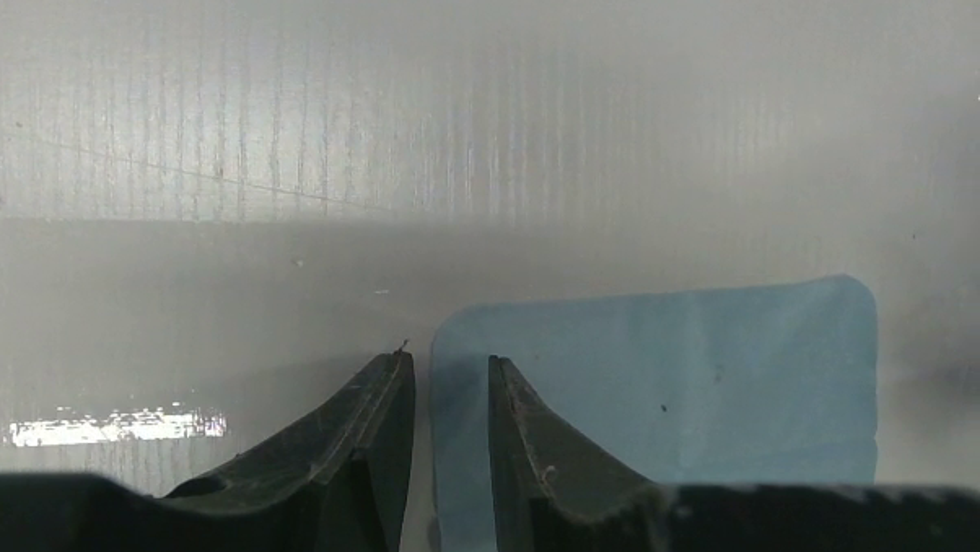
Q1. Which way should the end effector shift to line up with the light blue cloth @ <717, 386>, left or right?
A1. right

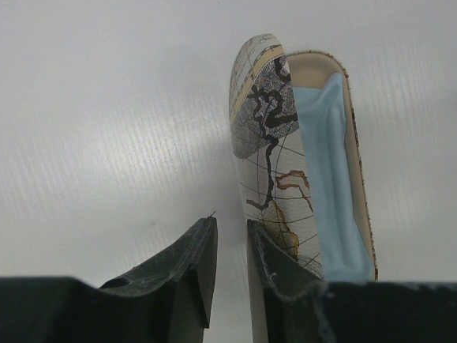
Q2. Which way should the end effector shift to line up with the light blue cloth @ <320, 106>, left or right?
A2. right

